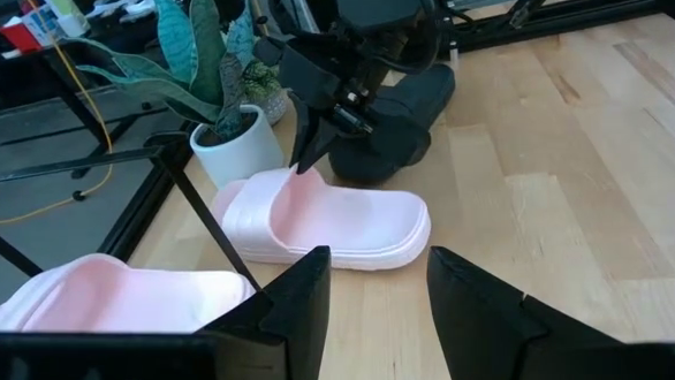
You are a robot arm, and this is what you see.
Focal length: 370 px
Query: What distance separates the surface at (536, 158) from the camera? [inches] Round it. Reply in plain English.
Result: I'd estimate 15in.
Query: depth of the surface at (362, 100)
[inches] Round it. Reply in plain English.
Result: About 13in from the camera.
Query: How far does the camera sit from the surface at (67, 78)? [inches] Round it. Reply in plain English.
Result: Roughly 115in.
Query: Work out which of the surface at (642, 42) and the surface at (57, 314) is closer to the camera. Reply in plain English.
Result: The surface at (57, 314).
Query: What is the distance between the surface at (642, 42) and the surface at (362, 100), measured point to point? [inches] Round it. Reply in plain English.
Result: I get 17in.
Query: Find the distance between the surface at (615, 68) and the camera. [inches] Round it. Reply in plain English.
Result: Around 18in.
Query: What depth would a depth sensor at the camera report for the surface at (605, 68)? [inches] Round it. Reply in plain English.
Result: The surface at (605, 68) sits about 19in away.
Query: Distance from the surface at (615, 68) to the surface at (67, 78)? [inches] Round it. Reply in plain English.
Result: Just about 139in.
